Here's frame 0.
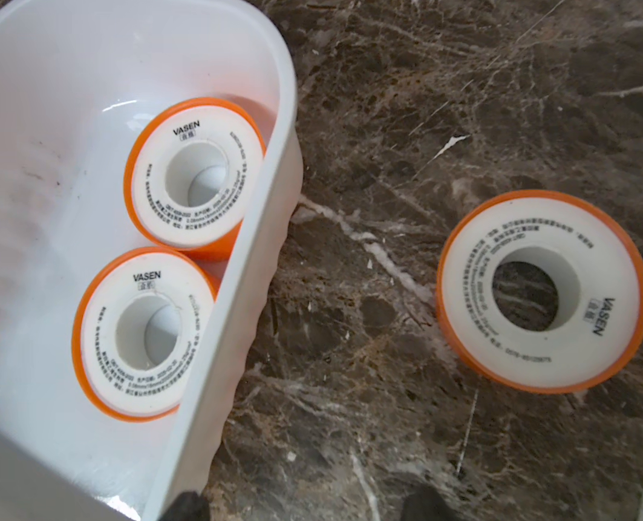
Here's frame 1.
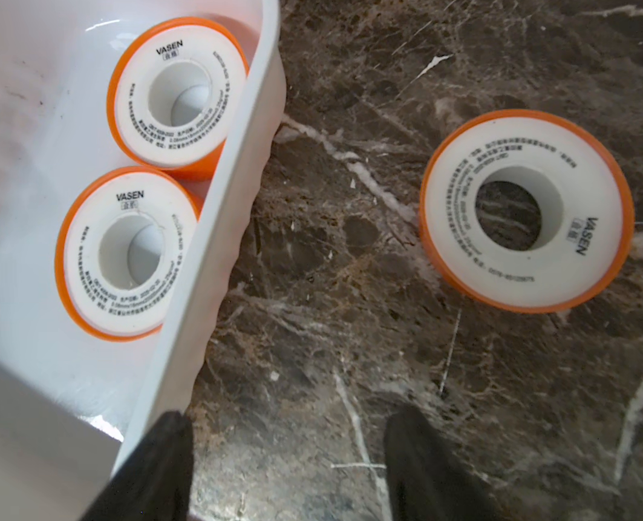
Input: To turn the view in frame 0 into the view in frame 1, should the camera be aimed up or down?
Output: Down.
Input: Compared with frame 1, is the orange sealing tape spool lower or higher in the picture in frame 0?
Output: Lower.
